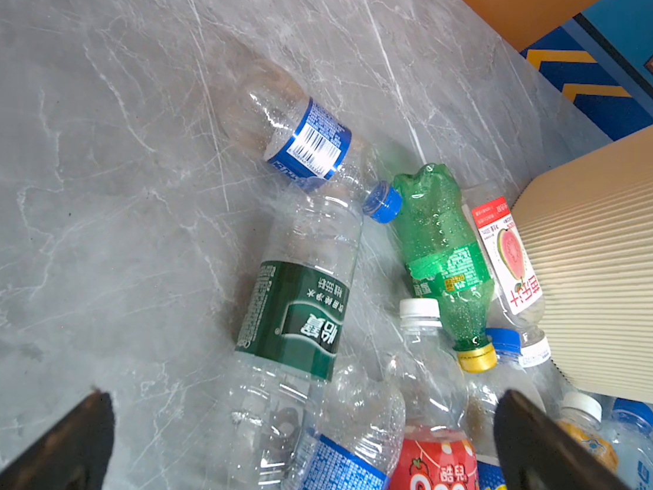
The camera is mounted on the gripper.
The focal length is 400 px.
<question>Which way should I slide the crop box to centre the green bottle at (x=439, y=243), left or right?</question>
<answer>Right</answer>
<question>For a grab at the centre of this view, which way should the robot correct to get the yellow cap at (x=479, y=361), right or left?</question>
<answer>Right</answer>
